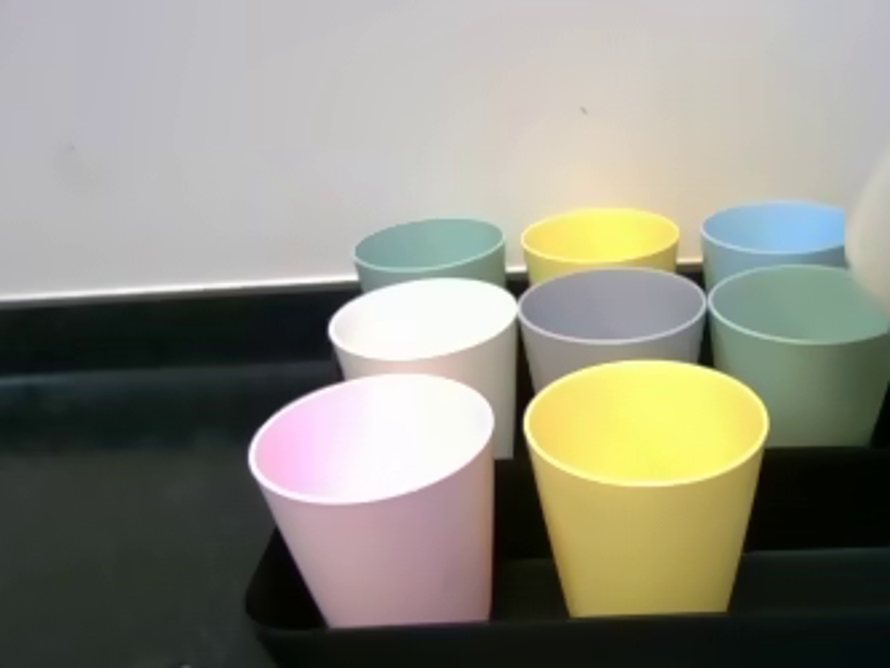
In reality, the pink cup located at (370, 455) is 0.07 m wide.
The pink cup located at (370, 455) lies at roughly 0.29 m from the camera.
The estimated distance from the pink cup located at (370, 455) to the yellow cup located at (645, 431) is 0.09 m.
The estimated width of the yellow cup located at (645, 431) is 0.06 m.
Relative to the camera, the yellow cup located at (645, 431) sits at a depth of 0.30 m.
